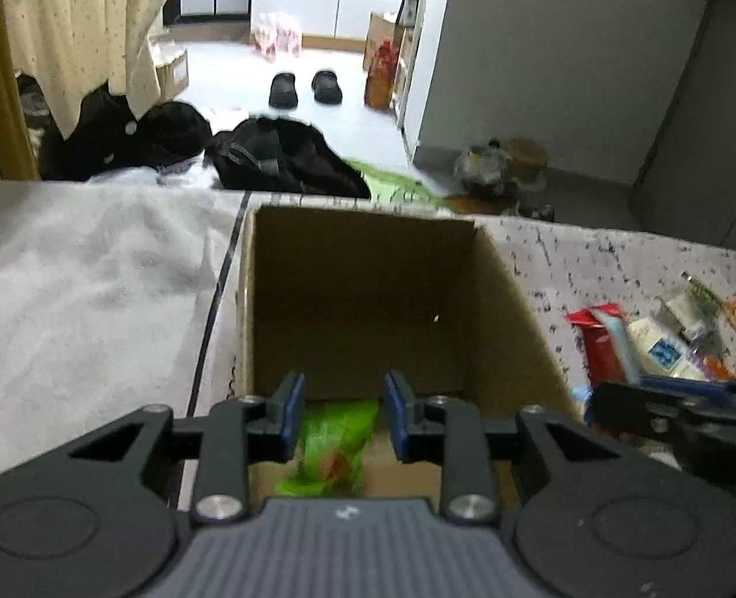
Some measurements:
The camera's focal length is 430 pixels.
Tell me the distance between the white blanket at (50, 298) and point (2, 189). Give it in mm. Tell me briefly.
Somewhere around 224 mm.

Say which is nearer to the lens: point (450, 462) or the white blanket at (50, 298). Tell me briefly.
Point (450, 462), it seems.

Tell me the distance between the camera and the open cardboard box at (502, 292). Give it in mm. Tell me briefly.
Around 256 mm.

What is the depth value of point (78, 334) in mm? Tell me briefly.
Its depth is about 280 mm.

